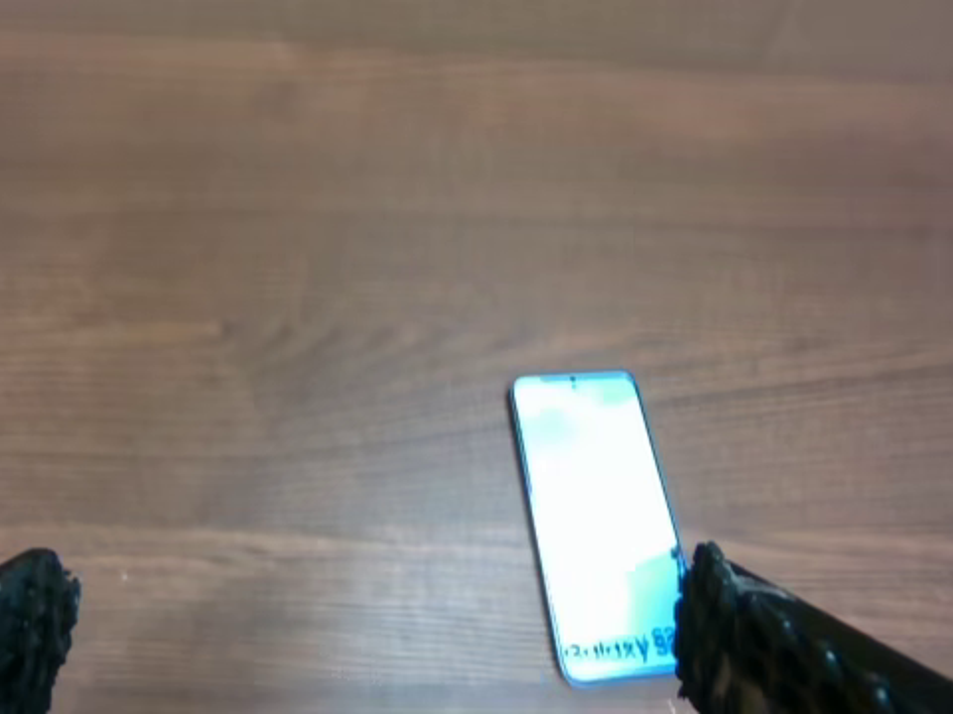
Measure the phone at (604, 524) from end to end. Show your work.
True size ≈ 15.7 cm
Opposite edges: (576, 373), (633, 675)
Apparent size = √((633 - 576)² + (675 - 373)²) = 307 px
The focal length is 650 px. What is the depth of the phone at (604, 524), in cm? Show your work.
Depth = focal length · true size / apparent size = 650 · 15.7 / 307 = 33.2 cm
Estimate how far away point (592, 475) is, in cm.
34.7
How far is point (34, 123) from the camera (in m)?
0.438
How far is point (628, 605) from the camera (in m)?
0.319
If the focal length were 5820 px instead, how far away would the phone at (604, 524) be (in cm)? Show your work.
Depth = focal length · true size / apparent size = 5820 · 15.7 / 307 = 297.6 cm
